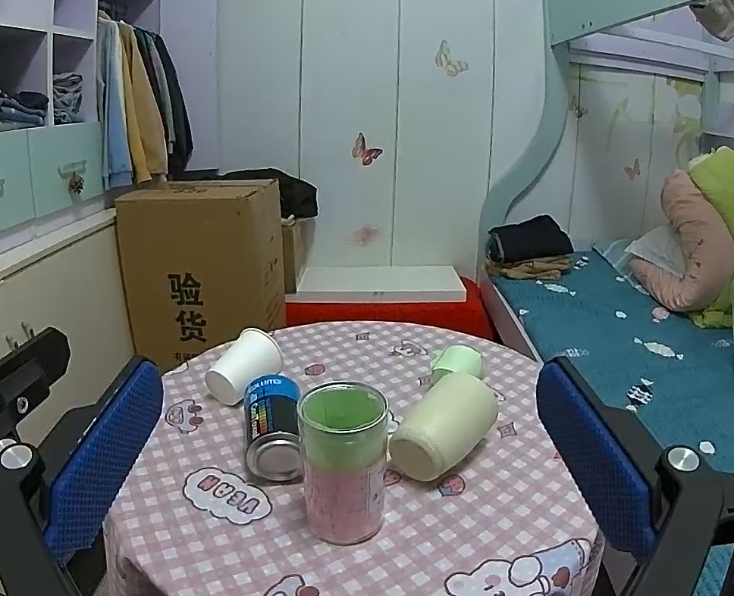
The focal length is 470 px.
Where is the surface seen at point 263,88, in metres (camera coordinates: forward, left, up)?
(1.709, 0.415, 0.835)

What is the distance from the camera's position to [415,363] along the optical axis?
65.1cm

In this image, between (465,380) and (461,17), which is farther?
(461,17)

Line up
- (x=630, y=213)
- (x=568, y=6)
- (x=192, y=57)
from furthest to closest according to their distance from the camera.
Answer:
(x=630, y=213) → (x=192, y=57) → (x=568, y=6)

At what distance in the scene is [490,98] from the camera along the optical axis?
5.662 feet

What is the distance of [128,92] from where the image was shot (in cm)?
124.4

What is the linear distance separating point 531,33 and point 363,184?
959 mm

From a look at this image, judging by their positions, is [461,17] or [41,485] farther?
[461,17]

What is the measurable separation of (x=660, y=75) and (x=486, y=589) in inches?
85.50

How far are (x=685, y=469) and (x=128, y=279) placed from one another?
142.7 cm

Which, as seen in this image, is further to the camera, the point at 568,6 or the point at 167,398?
the point at 568,6

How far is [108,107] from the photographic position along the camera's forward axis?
120.7 cm

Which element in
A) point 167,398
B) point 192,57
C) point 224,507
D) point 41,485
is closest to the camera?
point 41,485

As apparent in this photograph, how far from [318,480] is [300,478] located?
11.2 centimetres

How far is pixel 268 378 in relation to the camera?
0.50m

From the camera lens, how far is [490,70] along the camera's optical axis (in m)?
1.68

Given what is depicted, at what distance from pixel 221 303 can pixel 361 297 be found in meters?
0.56

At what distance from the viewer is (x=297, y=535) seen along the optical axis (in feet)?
1.21

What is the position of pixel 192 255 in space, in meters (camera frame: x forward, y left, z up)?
(1.229, 0.482, 0.109)

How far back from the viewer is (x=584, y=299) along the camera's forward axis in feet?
4.97

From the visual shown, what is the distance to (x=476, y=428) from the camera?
44.0cm

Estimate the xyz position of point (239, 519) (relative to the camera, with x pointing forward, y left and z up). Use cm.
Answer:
(38.1, 11.1, -20.5)

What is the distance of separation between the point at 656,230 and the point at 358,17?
1436 millimetres
